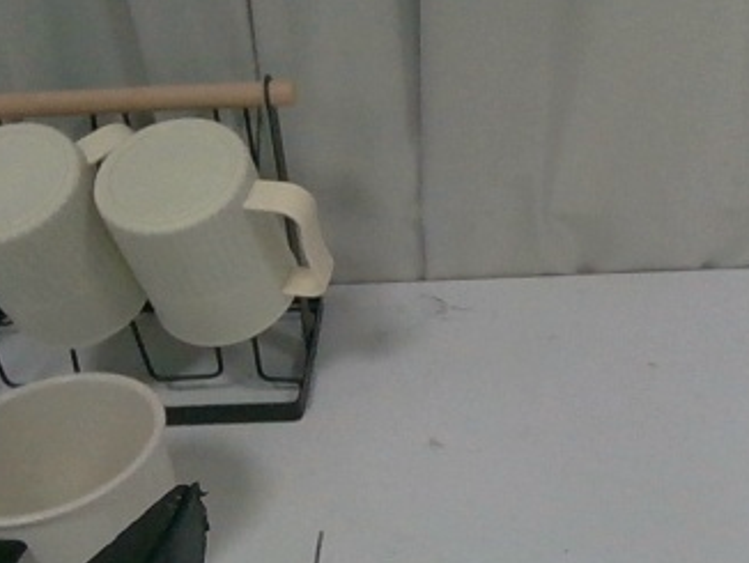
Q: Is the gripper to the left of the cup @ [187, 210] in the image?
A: No.
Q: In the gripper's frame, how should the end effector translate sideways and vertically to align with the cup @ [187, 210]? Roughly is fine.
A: 0.14 metres to the left, 0.11 metres down.
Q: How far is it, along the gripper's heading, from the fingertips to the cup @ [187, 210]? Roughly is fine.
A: 0.31 metres.
